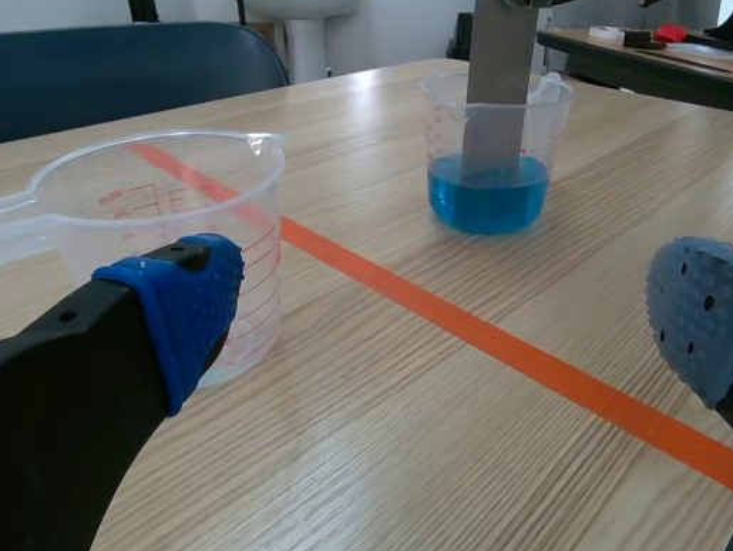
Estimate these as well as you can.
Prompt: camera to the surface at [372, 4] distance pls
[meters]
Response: Approximately 2.43 meters.

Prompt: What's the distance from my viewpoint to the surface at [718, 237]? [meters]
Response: It's about 0.35 meters away.

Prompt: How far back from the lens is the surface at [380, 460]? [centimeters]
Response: Roughly 20 centimeters.

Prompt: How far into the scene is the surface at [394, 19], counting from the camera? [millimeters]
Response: Roughly 2491 millimeters.

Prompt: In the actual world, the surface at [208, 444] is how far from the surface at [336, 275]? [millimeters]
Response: Around 128 millimeters, point to point.

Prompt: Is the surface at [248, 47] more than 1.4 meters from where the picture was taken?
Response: no

